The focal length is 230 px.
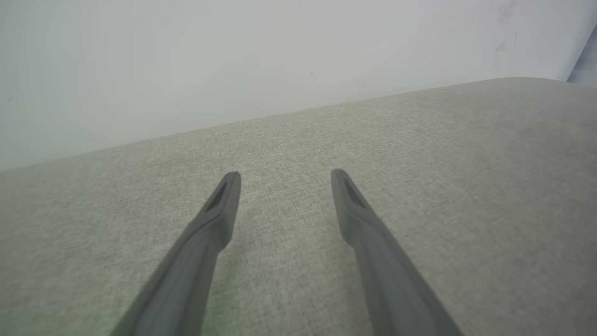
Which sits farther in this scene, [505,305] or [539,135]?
[539,135]

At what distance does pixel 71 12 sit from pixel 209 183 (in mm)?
349

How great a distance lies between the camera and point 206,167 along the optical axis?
18.3 centimetres

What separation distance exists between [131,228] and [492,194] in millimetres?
217

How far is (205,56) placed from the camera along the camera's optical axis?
370mm

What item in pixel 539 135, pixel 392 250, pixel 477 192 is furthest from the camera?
pixel 539 135

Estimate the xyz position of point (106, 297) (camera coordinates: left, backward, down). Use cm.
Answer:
(8.5, -9.5, 6.1)

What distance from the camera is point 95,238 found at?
124 mm

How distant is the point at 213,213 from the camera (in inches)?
3.13

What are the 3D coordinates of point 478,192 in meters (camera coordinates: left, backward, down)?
(-0.111, -0.139, 0.020)

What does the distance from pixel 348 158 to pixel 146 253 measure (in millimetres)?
142

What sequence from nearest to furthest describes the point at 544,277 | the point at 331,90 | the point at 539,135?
the point at 544,277 → the point at 539,135 → the point at 331,90

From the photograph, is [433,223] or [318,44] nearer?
[433,223]

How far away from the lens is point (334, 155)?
0.185 m

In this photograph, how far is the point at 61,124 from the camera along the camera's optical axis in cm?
34.5

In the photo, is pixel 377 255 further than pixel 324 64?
No

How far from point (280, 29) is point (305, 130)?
238 mm

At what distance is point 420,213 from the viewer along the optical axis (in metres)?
0.128

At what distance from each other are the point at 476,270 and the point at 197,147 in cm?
22.2

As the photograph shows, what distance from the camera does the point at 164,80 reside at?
368mm

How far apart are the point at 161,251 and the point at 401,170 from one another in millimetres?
156

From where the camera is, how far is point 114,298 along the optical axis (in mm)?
95

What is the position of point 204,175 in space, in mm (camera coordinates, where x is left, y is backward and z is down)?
(72, -172, 11)
